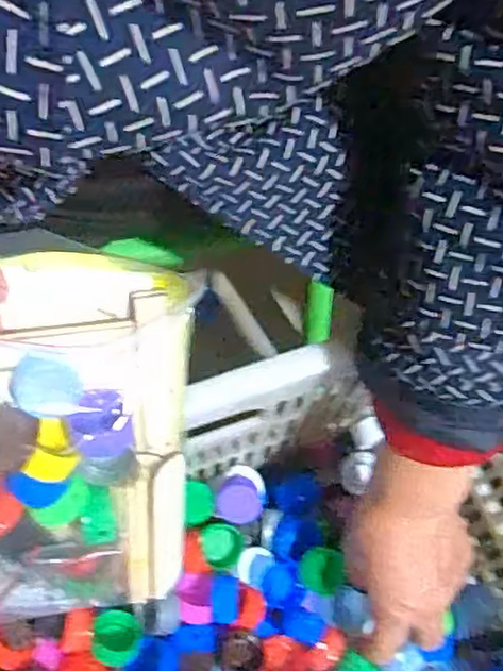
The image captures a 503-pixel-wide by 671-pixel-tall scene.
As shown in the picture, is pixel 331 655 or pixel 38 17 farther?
pixel 331 655

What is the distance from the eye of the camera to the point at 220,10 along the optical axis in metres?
0.18

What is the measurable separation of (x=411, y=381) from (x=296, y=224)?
0.10 metres

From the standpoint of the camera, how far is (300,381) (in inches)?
15.90

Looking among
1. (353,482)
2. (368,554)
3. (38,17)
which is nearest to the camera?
(38,17)

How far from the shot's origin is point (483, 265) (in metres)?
0.30

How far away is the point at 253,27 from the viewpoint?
0.611 ft

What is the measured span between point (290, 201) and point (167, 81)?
0.15 m

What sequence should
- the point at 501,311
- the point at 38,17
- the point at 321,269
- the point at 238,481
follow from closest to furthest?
the point at 38,17
the point at 501,311
the point at 321,269
the point at 238,481

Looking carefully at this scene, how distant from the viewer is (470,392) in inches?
13.28

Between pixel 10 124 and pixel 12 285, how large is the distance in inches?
5.50

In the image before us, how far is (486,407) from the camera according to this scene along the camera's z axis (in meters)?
0.34

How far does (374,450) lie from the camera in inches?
21.31

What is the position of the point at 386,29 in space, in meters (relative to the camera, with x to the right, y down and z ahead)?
(0.036, -0.083, 0.199)

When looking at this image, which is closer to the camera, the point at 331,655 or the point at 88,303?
the point at 88,303

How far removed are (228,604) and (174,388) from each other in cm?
18.3

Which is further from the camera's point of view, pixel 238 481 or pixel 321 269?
pixel 238 481

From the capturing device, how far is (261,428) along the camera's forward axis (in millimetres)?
462

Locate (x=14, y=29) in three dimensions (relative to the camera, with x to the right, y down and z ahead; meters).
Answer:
(-0.058, -0.074, 0.168)

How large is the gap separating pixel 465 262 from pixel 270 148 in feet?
0.33

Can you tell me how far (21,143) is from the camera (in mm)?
190

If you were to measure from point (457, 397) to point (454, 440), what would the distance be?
0.03m

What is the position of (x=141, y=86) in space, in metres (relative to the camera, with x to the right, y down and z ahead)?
(-0.032, -0.070, 0.199)
